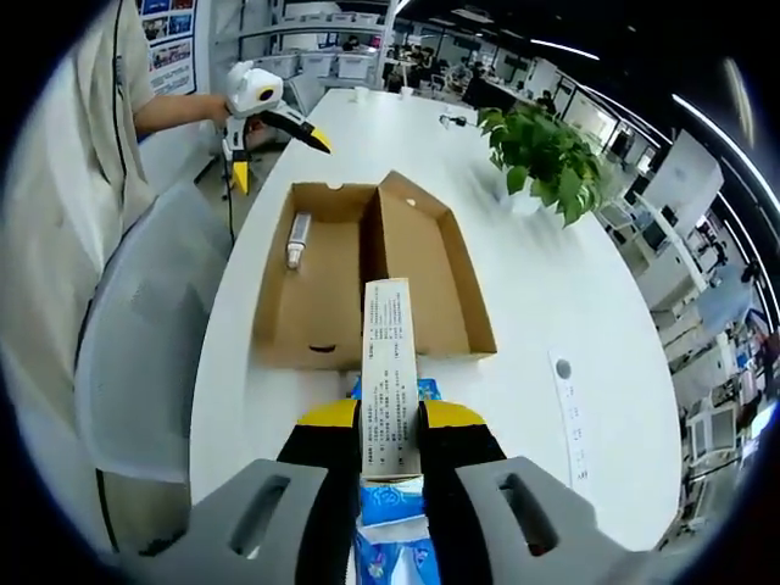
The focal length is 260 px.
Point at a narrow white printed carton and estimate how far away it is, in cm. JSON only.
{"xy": [390, 366], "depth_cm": 12.3}
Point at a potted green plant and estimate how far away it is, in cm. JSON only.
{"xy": [549, 159], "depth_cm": 43.6}
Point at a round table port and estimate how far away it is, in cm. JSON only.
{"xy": [562, 367], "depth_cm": 37.5}
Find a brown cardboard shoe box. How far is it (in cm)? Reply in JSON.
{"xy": [323, 287], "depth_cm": 38.7}
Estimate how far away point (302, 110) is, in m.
0.837
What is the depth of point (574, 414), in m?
0.323
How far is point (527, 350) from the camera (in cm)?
38.6
